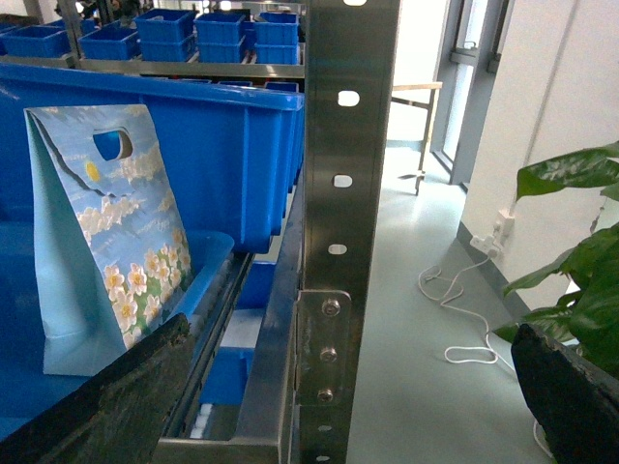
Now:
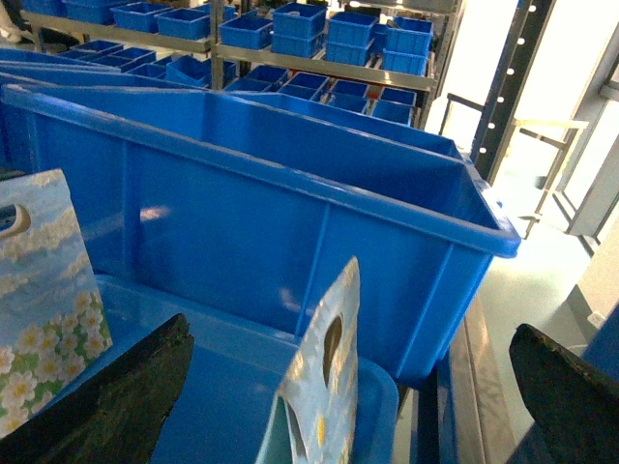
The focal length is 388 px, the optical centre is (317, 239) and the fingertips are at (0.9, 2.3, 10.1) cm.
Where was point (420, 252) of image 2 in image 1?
[227, 126]
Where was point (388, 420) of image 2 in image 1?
[222, 254]
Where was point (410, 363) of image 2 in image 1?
[251, 228]
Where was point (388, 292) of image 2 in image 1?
[214, 166]
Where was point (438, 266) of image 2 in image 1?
[243, 131]
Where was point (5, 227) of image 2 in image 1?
out of view
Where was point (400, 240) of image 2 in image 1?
[209, 117]
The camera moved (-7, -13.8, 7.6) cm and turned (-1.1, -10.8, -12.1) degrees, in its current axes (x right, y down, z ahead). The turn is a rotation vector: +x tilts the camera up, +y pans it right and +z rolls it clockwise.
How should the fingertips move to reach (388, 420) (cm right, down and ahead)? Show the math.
Match in image 1: (222, 254)
Lens distortion: small
With the camera's turn undone = (222, 254) rotated by (1.1, 10.8, 12.1) degrees = (296, 234)
Shift in y = 234 − 420 = -186 px
Pixels from centre = 234 − 239 = -5 px
Depth = (focal length × move down − pixels from centre × move ahead) ÷ shift = (388 × (-13.8) − (-5) × 7.6) ÷ (-186) = (-5354.4 − (-38)) ÷ (-186) = -5316.4 ÷ (-186) = 28.6 cm
Right of the camera = (x − centre x) × depth ÷ focal length = (388 − 317) × 28.6 ÷ 388 = 5.2 cm
Down from the camera = (y − centre y) × depth ÷ focal length = (420 − 239) × 28.6 ÷ 388 = 13.3 cm
From the fingertips = (right, down, depth) − fingertips = (5.2, 13.3, 28.6) − (0.9, 2.3, 10.1) = (4.3, 11.0, 18.5) cm
Between the fingers? no
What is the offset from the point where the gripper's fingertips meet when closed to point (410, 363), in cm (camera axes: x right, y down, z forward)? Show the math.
Match in image 1: (251, 228)
Lens distortion: small
With the camera's turn undone = (251, 228) rotated by (1.1, 10.8, 12.1) degrees = (329, 215)
Shift in y = 215 − 363 = -148 px
Pixels from centre = 215 − 239 = -24 px
Depth = (focal length × move down − pixels from centre × move ahead) ÷ shift = (388 × (-13.8) − (-24) × 7.6) ÷ (-148) = (-5354.4 − (-182.4)) ÷ (-148) = -5172 ÷ (-148) = 34.9 cm
Right of the camera ≈ 8.4 cm
Down from the camera ≈ 11.3 cm
From the fingertips = (right, down, depth) − fingertips = (8.4, 11.3, 34.9) − (0.9, 2.3, 10.1) = (7.5, 9.0, 24.8) cm
Between the fingers? no
